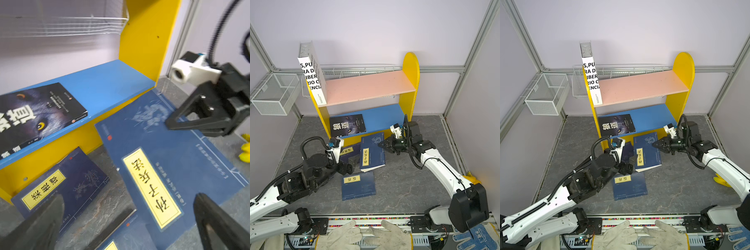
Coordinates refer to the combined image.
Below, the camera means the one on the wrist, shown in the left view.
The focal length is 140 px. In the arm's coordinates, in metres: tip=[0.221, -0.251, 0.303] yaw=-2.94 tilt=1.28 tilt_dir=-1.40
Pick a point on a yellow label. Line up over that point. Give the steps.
Yellow label: pixel (152, 188)
Where the gripper would land: (110, 244)
Offset right in the picture ~ 0.047 m
Offset up in the picture ~ 0.045 m
Picture right, in the arm's axes = (cos(yaw), sin(yaw)) = (cos(-2.94), sin(-2.94)) = (-0.980, -0.200)
Picture up, in the arm's axes = (-sin(yaw), cos(yaw)) = (0.200, -0.980)
Move = offset right * picture right + offset up * picture up = 0.047 * (-0.980, -0.200) + 0.045 * (0.200, -0.980) = (-0.037, -0.053) m
Goal = tip + move = (0.221, -0.251) + (-0.037, -0.053) = (0.184, -0.304) m
Length of the move = sqrt((-0.037)**2 + (-0.053)**2) = 0.065 m
Lined up before the move (within 0.02 m)? 0.065 >= 0.02, so no
